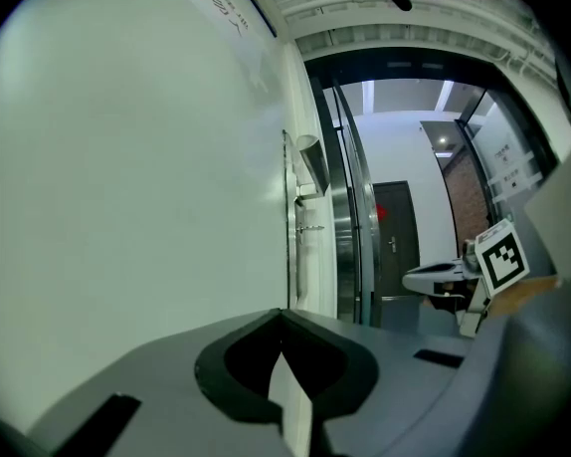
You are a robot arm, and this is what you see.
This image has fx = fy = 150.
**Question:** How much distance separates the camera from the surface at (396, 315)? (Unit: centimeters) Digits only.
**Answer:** 192.3

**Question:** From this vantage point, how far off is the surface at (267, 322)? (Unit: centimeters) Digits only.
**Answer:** 8.6

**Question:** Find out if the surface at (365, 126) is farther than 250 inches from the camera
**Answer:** No

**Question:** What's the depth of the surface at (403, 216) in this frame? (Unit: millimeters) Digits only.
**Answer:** 2658

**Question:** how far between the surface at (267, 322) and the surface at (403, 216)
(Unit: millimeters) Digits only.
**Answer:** 3556

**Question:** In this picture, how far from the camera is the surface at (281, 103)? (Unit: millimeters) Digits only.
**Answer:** 284

